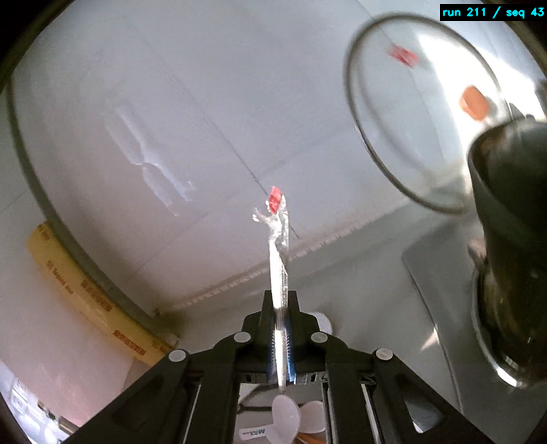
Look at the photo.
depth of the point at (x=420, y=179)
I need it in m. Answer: 0.283 meters
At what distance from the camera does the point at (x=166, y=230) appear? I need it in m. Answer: 0.377 meters
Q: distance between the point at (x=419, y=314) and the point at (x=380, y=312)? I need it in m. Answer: 0.056 meters
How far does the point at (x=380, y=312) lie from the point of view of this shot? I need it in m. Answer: 0.240 meters
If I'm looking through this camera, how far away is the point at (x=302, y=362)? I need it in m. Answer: 0.067 meters
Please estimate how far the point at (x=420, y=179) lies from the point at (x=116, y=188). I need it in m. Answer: 0.565 meters
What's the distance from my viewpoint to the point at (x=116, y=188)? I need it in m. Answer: 0.325 meters
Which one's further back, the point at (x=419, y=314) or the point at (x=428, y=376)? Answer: the point at (x=419, y=314)
